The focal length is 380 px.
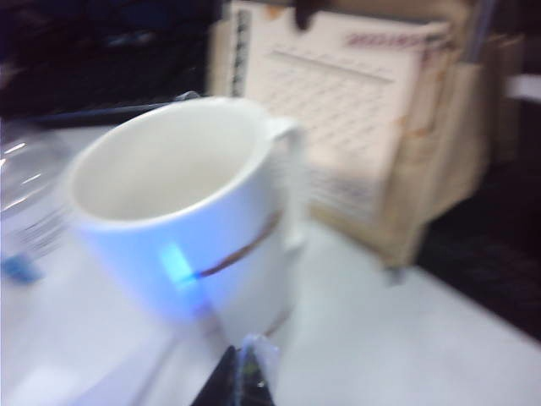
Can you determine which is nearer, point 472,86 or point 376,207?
point 472,86

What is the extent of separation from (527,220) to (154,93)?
1.207 feet

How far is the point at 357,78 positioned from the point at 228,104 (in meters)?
0.081

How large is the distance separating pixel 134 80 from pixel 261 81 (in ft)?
0.772

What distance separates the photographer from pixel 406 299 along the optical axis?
0.218m

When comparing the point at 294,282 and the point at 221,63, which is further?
the point at 221,63

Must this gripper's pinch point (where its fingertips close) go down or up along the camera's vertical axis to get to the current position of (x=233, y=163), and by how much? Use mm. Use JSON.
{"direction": "up", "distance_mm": 55}

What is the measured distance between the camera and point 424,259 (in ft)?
0.769

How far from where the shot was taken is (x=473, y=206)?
0.257 metres

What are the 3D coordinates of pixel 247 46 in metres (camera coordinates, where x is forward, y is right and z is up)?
(0.275, -0.020, 0.111)

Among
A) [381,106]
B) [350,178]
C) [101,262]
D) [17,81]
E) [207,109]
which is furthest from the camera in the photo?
[17,81]

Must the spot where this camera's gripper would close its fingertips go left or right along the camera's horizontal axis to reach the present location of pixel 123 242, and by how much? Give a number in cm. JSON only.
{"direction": "left", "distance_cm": 4.2}

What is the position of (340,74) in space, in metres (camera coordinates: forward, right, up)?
(0.218, 0.037, 0.072)

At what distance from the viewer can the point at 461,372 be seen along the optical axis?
18.4 cm

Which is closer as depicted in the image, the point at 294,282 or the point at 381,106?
the point at 381,106

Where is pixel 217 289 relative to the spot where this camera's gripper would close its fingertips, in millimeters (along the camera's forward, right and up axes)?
(55, -14, 3)

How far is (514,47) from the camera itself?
0.184 m

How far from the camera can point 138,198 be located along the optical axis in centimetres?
18.7

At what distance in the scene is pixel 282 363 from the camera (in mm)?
203

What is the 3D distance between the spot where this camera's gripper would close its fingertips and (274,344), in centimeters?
12.3

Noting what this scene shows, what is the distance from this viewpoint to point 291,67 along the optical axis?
246 mm

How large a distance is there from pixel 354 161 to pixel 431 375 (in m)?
0.117

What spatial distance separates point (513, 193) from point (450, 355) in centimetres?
12.9

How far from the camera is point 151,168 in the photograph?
0.614 ft

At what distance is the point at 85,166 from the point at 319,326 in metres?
0.144

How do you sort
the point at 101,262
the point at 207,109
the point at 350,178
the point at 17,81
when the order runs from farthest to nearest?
the point at 17,81 → the point at 101,262 → the point at 350,178 → the point at 207,109

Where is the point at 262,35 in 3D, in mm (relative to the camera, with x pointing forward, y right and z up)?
(261, -9, 113)
